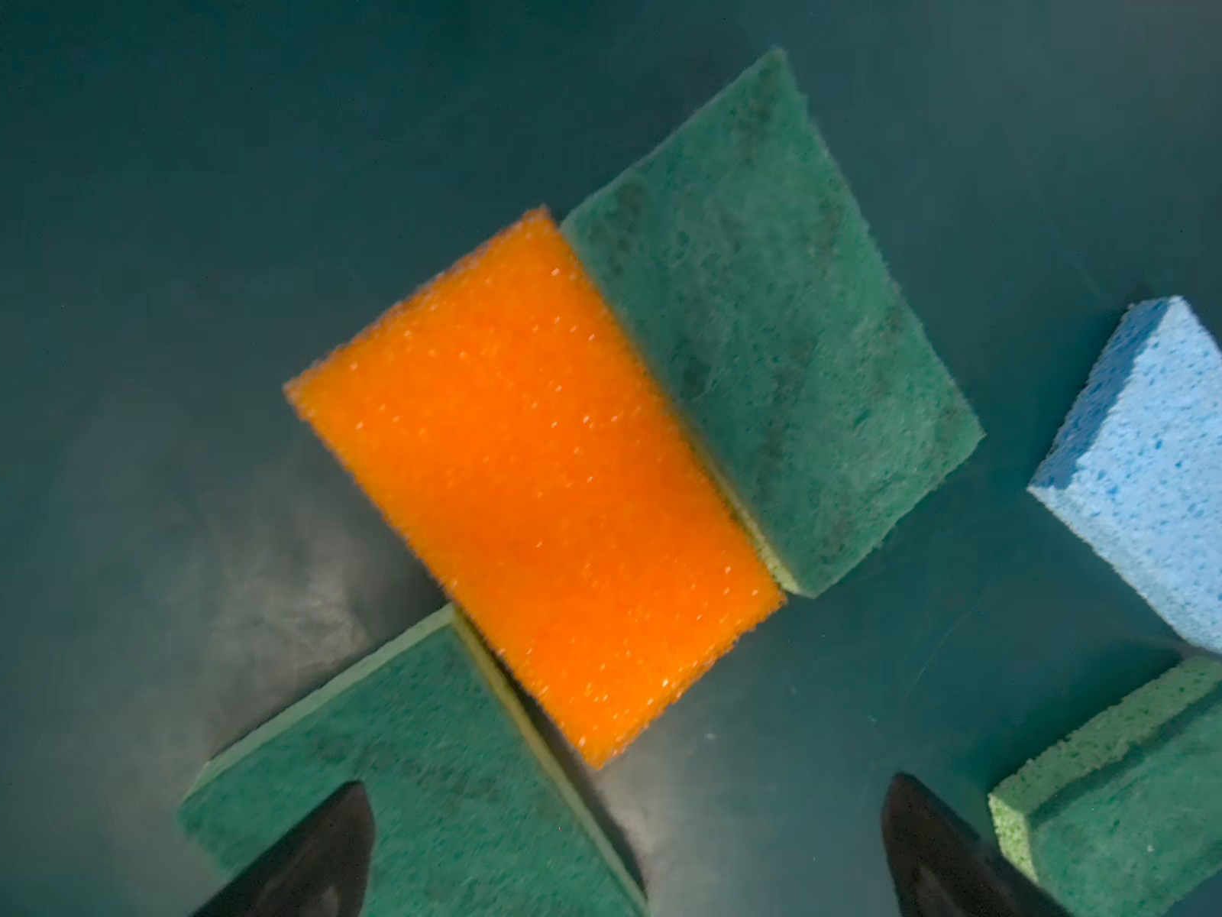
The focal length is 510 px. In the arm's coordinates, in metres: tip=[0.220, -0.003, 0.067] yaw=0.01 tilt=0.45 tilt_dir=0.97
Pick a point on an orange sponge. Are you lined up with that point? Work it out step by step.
Orange sponge: at (490, 412)
Spot straight below the gripper: (588, 677)
Offset right in the picture ≈ -0.023 m
Offset up in the picture ≈ 0.063 m
Picture right, in the arm's axes = (cos(yaw), sin(yaw)) = (cos(0.01), sin(0.01)) = (1.000, 0.010)
Picture up, in the arm's axes = (-sin(yaw), cos(yaw)) = (-0.010, 1.000)
Move = offset right · picture right + offset up · picture up = -0.023 · (1.000, 0.010) + 0.063 · (-0.010, 1.000) = (-0.024, 0.063) m
Goal = tip + move = (0.220, -0.003) + (-0.024, 0.063) = (0.196, 0.060) m
Distance to move = √((-0.024)² + 0.063²) = 0.067 m
Lined up (within 0.02 m)? 0.067 ≥ 0.02, so no
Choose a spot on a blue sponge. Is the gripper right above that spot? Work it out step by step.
Blue sponge: at (1172, 475)
Spot straight below the gripper: (588, 677)
Offset right in the picture ≈ 0.208 m
Offset up in the picture ≈ 0.045 m
Picture right, in the arm's axes = (cos(yaw), sin(yaw)) = (cos(0.01), sin(0.01)) = (1.000, 0.010)
Picture up, in the arm's axes = (-sin(yaw), cos(yaw)) = (-0.010, 1.000)
Move = offset right · picture right + offset up · picture up = 0.208 · (1.000, 0.010) + 0.045 · (-0.010, 1.000) = (0.208, 0.047) m
Goal = tip + move = (0.220, -0.003) + (0.208, 0.047) = (0.428, 0.044) m
Distance to move = √(0.208² + 0.047²) = 0.213 m
Lined up (within 0.02 m)? 0.213 ≥ 0.02, so no
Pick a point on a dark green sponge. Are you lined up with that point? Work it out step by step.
Dark green sponge: at (1142, 804)
Spot straight below the gripper: (588, 677)
Offset right in the picture ≈ 0.202 m
Offset up in the picture ≈ -0.067 m
Picture right, in the arm's axes = (cos(yaw), sin(yaw)) = (cos(0.01), sin(0.01)) = (1.000, 0.010)
Picture up, in the arm's axes = (-sin(yaw), cos(yaw)) = (-0.010, 1.000)
Move = offset right · picture right + offset up · picture up = 0.202 · (1.000, 0.010) + (-0.067) · (-0.010, 1.000) = (0.203, -0.065) m
Goal = tip + move = (0.220, -0.003) + (0.203, -0.065) = (0.423, -0.068) m
Distance to move = √(0.203² + (-0.065)²) = 0.213 m
Lined up (within 0.02 m)? 0.213 ≥ 0.02, so no
